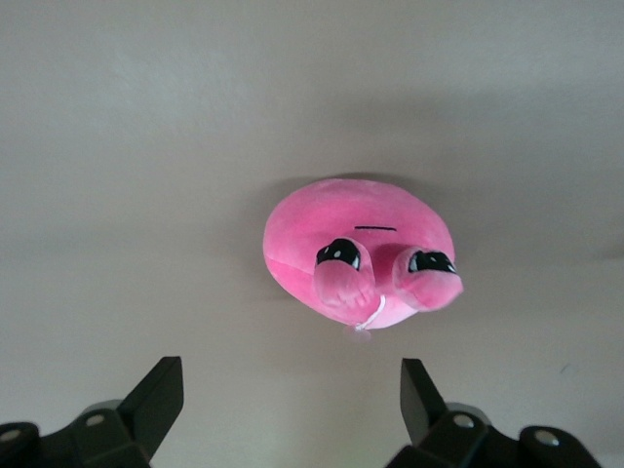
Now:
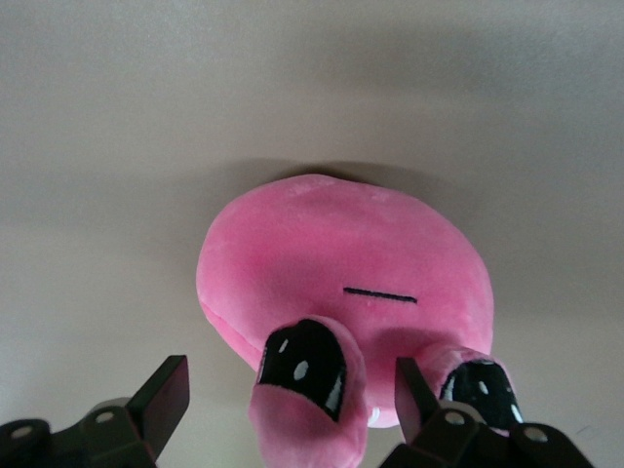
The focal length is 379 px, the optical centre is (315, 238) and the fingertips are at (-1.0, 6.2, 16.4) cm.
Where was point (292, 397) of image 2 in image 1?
[334, 262]
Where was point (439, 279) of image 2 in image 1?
[407, 219]
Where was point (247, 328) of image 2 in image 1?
[302, 262]
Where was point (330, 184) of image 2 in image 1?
[339, 180]
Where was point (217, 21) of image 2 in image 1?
[262, 98]
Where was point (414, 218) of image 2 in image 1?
[391, 192]
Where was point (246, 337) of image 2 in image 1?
[301, 269]
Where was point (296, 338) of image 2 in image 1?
[333, 245]
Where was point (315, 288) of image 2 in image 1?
[339, 229]
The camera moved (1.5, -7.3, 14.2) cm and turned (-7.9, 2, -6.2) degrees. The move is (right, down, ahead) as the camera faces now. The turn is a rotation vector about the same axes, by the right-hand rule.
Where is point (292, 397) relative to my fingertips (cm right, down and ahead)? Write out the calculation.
Same point in image 1: (334, 262)
Lens distortion: small
With the camera's turn undone = (334, 262) rotated by (7.9, -2, 6.2) degrees = (321, 211)
Disparity in y = 211 - 397 = -186 px
Pixels from centre = 211 - 238 = -27 px
Depth = (focal length × move down - pixels from centre × move ahead) / disparity = (379 × (-7.3) - (-27) × 14.2) / (-186) = (-2766.7 - (-383.4)) / (-186) = -2383.3 / (-186) = 12.8 cm
Right of the camera = (x - centre x) × depth / focal length = (292 - 315) × 12.8 / 379 = -0.8 cm
Down from the camera = (y - centre y) × depth / focal length = (397 - 238) × 12.8 / 379 = 5.4 cm
From the fingertips = (right, down, depth) - fingertips = (-0.8, 5.4, 12.8) - (-1.0, 6.2, 16.4) = (0.2, -0.8, -3.6) cm
Between the fingers? maybe
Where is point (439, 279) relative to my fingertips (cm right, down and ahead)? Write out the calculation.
Same point in image 1: (407, 219)
Lens distortion: small
With the camera's turn undone = (407, 219) rotated by (7.9, -2, 6.2) degrees = (399, 176)
Disparity in y = 176 - 279 = -103 px
Pixels from centre = 176 - 238 = -62 px
Depth = (focal length × move down - pixels from centre × move ahead) / disparity = (379 × (-7.3) - (-62) × 14.2) / (-103) = (-2766.7 - (-880.4)) / (-103) = -1886.3 / (-103) = 18.3 cm
Right of the camera = (x - centre x) × depth / focal length = (439 - 315) × 18.3 / 379 = 6.0 cm
Down from the camera = (y - centre y) × depth / focal length = (279 - 238) × 18.3 / 379 = 2.0 cm
From the fingertips = (right, down, depth) - fingertips = (6.0, 2.0, 18.3) - (-1.0, 6.2, 16.4) = (7.0, -4.2, 1.9) cm
Between the fingers? no
